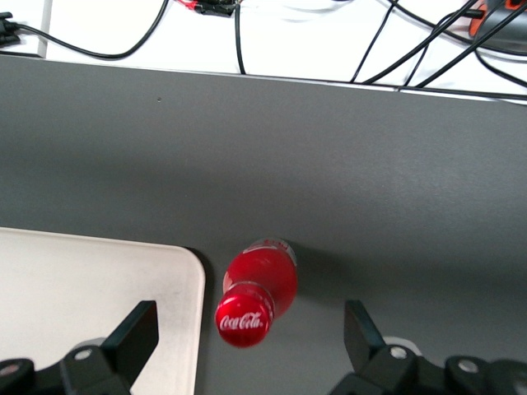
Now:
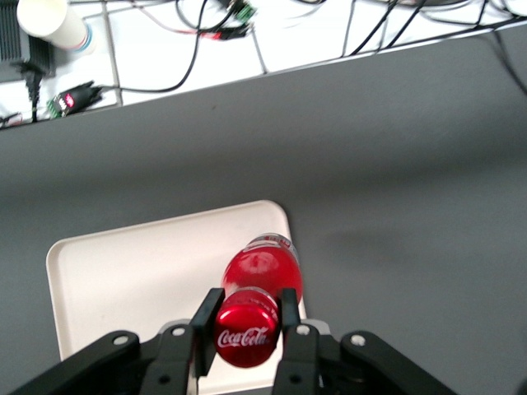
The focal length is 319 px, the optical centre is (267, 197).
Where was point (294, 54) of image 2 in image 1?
[288, 59]
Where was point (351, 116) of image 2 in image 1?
[338, 166]
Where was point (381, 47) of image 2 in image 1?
[408, 85]
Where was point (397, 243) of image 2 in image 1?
[348, 360]
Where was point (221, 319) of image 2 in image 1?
moved
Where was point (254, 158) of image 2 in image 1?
[191, 184]
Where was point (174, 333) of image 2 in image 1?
on the gripper
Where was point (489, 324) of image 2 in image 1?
out of view
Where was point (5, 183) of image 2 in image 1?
out of view
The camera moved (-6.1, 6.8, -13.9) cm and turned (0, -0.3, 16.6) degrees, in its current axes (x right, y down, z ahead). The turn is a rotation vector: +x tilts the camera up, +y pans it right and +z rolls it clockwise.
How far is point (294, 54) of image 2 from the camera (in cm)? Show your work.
Same point in image 1: (288, 59)
Lens distortion: small
Corrected for the turn = (288, 59) rotated by (0, 0.3, -16.6) degrees = (249, 59)
Parallax in x = 249 - 294 = -45 px
Pixels from centre = 249 - 267 = -18 px
Depth = (focal length × move right - pixels from centre × move ahead) / parallax = (319 × (-6.1) - (-18) × (-13.9)) / (-45) = (-1945.9 - 250.2) / (-45) = -2196.1 / (-45) = 48.8 cm
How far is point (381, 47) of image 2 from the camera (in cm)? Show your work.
Same point in image 1: (408, 85)
Lens distortion: small
Corrected for the turn = (408, 85) rotated by (0, 0.3, -16.6) degrees = (372, 49)
Parallax in x = 372 - 381 = -9 px, too small to triangulate
Estimated depth ≈ 47.2 cm
